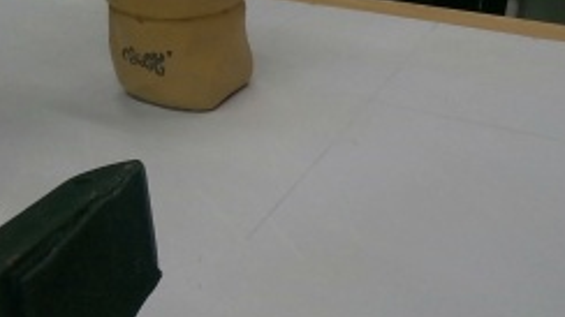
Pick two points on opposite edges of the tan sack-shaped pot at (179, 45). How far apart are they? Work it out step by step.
Actual size: about 8.0 cm
Edge pixels: (109, 43), (245, 26)
Size in pixels = sqrt((245 - 109)^2 + (43 - 26)^2) = 137 px
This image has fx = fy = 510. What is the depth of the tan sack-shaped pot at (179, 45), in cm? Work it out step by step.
Distance from the camera = focal length * actual size / size in pixels = 510 * 8.0 / 137 = 29.8 cm
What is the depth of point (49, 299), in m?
0.061
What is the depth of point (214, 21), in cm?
28.0
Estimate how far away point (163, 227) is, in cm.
22.0
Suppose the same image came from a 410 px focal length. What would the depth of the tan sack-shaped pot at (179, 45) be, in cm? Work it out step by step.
Distance from the camera = focal length * actual size / size in pixels = 410 * 8.0 / 137 = 23.9 cm
